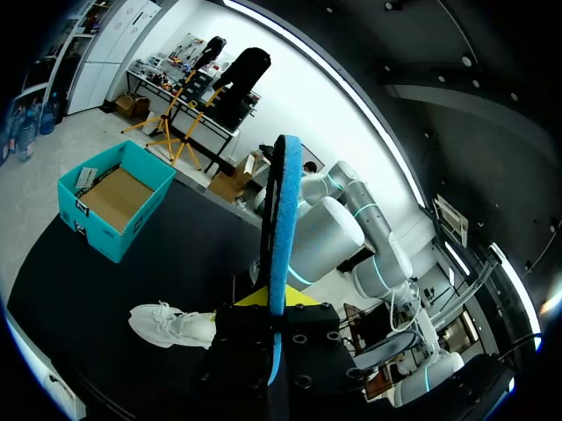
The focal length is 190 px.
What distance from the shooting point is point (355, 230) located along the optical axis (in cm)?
25.2

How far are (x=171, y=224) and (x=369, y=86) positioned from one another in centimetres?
312.4

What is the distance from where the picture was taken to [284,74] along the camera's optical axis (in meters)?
2.33

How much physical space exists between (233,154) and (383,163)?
9.723ft

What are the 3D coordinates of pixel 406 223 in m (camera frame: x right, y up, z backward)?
(3.444, -0.219, -4.199)

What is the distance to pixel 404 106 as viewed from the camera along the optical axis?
222.2cm

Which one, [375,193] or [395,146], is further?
[375,193]

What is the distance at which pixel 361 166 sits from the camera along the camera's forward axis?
3314 mm

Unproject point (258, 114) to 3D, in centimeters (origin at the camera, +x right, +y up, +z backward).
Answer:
(-33.8, 163.5, -268.2)

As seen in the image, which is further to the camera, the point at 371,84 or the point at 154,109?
the point at 154,109

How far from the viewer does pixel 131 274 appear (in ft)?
1.31

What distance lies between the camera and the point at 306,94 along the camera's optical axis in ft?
8.31

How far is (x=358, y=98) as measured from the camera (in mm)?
2258

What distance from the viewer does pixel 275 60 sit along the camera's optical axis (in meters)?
2.18

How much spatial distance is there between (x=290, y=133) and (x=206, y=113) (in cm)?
140.4

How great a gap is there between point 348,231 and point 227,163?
10.639 ft

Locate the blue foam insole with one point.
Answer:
(283, 220)

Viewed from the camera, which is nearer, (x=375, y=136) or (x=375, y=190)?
(x=375, y=136)
